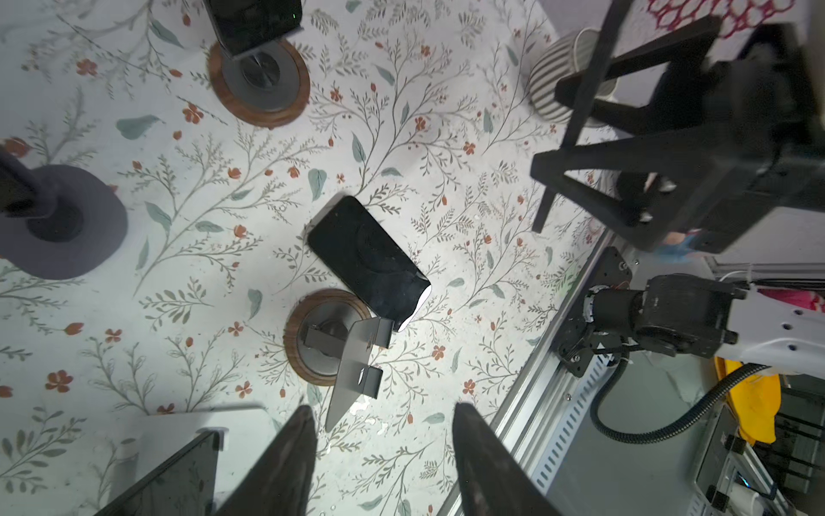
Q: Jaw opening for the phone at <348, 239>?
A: Approximately 7.1 cm.
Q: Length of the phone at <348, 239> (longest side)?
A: Approximately 14.6 cm.
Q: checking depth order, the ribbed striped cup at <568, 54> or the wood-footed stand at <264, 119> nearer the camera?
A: The wood-footed stand.
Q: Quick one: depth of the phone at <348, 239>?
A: Approximately 31.1 cm.
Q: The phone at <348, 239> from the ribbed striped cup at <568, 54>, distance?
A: Approximately 34.9 cm.
